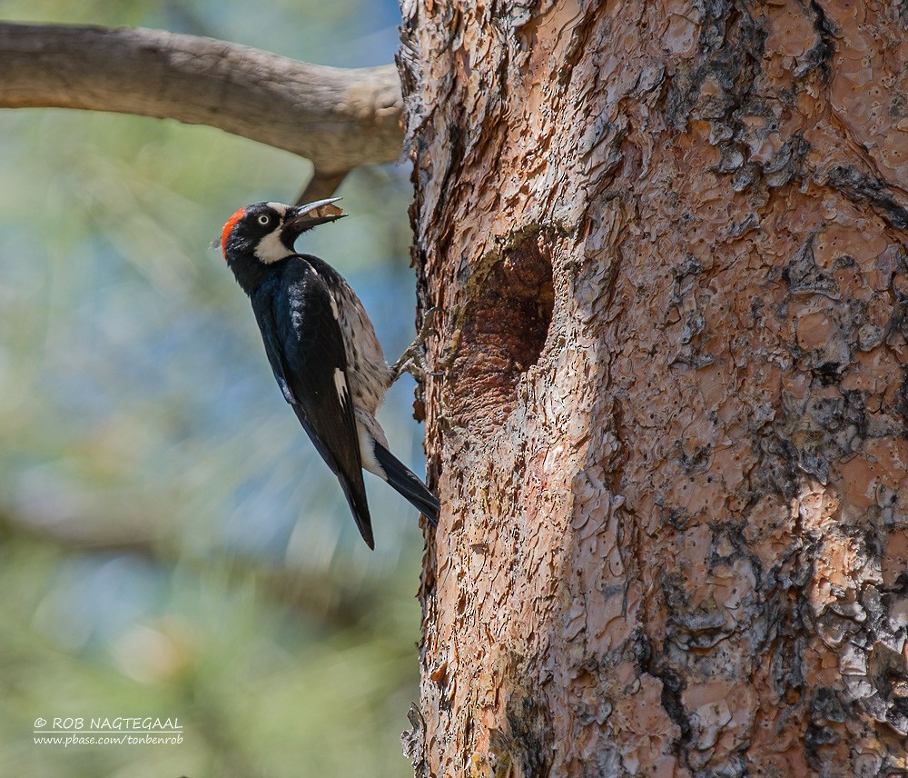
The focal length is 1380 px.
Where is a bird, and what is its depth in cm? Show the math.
Position in the image: (320, 350)
Opposite edges: (258, 203), (432, 524)
Apparent span = √((432 - 258)² + (524 - 203)²) = 365 px
Actual span ≈ 20.0 cm
Depth = focal length · actual span / apparent span = 1380 · 20.0 / 365 = 75.6 cm
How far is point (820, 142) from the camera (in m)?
0.49
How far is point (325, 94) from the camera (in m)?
0.68
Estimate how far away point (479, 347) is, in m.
0.58
